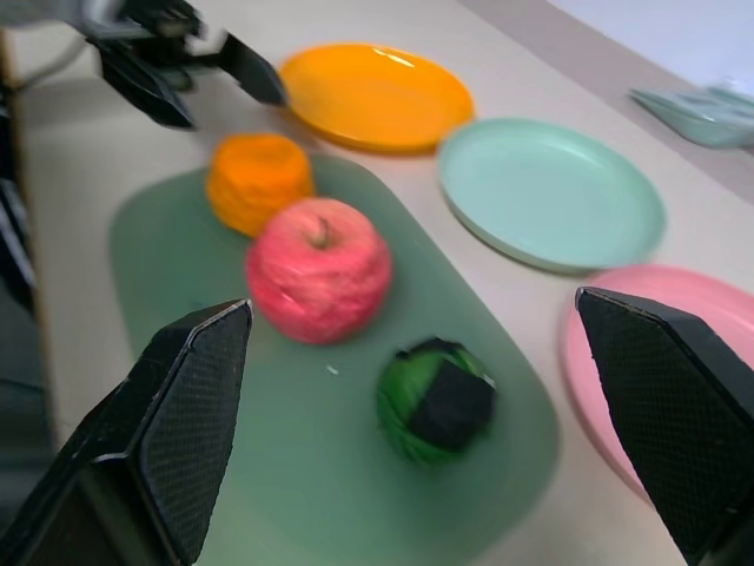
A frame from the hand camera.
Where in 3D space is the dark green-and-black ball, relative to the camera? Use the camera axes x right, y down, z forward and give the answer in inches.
1.2, 2.0, 8.6
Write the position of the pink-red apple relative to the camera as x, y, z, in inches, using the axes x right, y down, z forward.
-1.0, -0.3, 9.3
